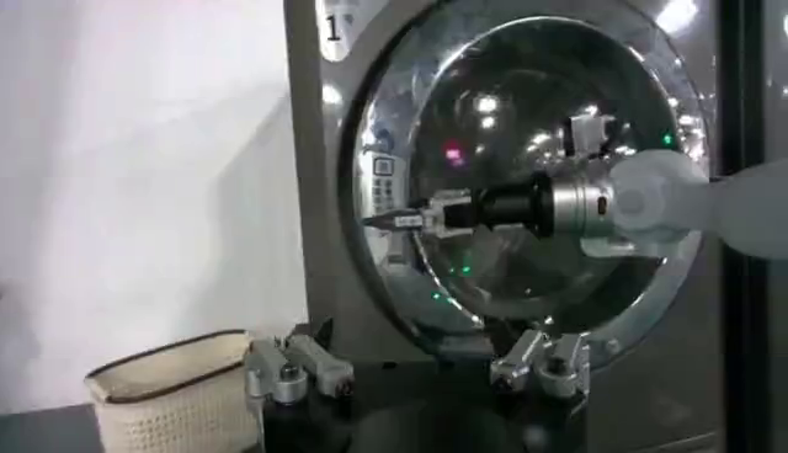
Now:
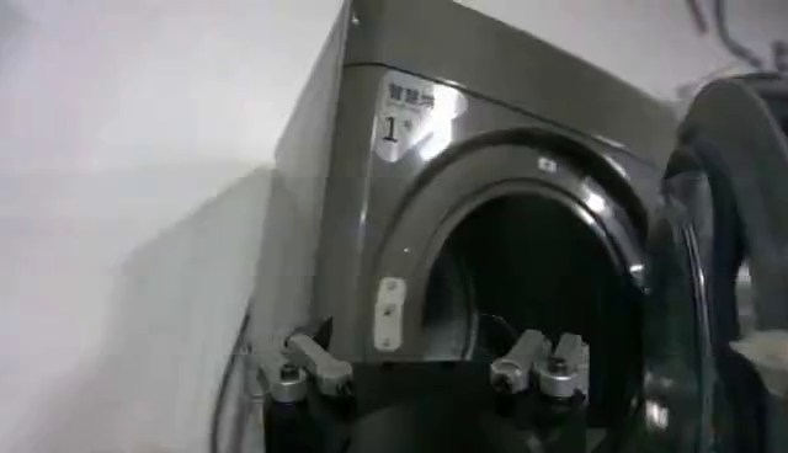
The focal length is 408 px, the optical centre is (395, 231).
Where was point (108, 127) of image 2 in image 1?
[164, 81]
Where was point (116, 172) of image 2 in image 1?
[182, 119]
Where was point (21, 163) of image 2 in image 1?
[116, 129]
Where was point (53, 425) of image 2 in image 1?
[203, 317]
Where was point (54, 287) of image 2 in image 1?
[171, 221]
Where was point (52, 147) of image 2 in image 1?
[131, 110]
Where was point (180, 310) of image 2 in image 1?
[264, 223]
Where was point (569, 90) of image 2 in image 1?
out of view
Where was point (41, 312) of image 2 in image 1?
[168, 241]
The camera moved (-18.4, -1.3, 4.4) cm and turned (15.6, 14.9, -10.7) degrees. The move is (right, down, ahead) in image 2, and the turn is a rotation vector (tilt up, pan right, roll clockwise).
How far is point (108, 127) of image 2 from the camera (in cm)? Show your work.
In image 1: (164, 81)
Lens distortion: small
Corrected for the turn = (164, 81) rotated by (-15.6, -14.9, 10.7) degrees = (53, 128)
Shift in x = 53 - 108 = -55 px
Pixels from centre = 53 - 395 = -342 px
Depth = (focal length × move right - pixels from centre × move ahead) / shift = (408 × (-18.4) - (-342) × 4.4) / (-55) = (-7507.2 - (-1504.8)) / (-55) = -6002.4 / (-55) = 109.1 cm
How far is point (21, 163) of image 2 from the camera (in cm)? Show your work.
In image 1: (116, 129)
Lens distortion: small
Corrected for the turn = (116, 129) rotated by (-15.6, -14.9, 10.7) degrees = (-34, 162)
Shift in x = -34 - 21 = -55 px
Pixels from centre = -34 - 395 = -429 px
Depth = (focal length × move right - pixels from centre × move ahead) / shift = (408 × (-18.4) - (-429) × 4.4) / (-55) = (-7507.2 - (-1887.6)) / (-55) = -5619.6 / (-55) = 102.2 cm
